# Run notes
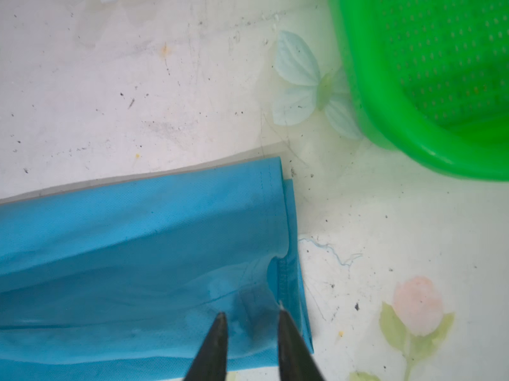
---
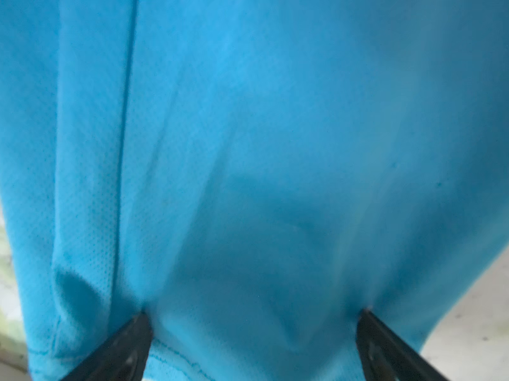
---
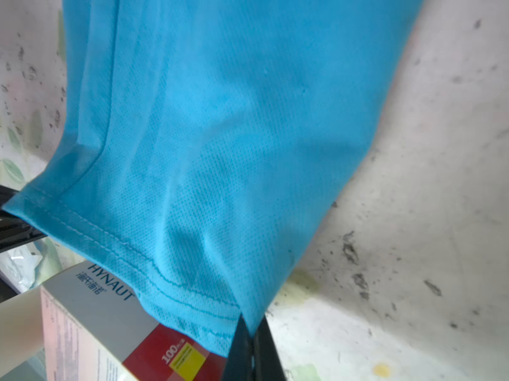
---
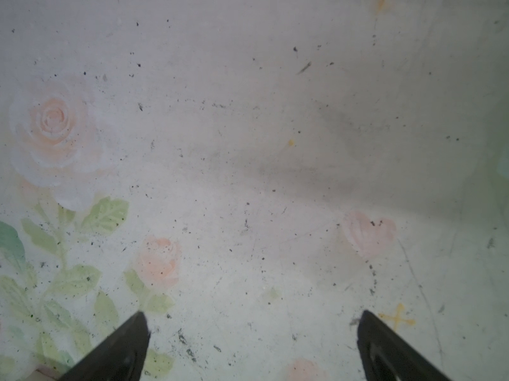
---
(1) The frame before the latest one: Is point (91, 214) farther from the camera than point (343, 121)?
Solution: yes
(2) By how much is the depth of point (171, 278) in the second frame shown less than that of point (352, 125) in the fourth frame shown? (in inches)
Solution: 2.9 inches
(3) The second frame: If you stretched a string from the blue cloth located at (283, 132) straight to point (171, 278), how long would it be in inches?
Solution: about 2.6 inches
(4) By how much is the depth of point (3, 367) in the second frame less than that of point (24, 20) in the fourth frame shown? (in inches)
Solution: 3.2 inches
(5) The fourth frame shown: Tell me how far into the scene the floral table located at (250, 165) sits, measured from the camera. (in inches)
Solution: about 6.7 inches
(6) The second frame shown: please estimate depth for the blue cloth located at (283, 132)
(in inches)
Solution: about 2.8 inches
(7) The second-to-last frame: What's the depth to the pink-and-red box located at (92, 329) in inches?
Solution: about 4.7 inches
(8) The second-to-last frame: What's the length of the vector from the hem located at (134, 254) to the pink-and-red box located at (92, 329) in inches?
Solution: about 2.0 inches
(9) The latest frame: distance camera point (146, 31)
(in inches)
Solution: about 6.9 inches
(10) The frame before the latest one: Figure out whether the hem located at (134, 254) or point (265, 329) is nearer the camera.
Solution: point (265, 329)
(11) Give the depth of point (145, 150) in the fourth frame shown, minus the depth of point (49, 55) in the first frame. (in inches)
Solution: -2.0 inches
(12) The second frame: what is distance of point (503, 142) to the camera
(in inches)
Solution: about 2.8 inches
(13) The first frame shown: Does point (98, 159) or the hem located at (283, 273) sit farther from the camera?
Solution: point (98, 159)
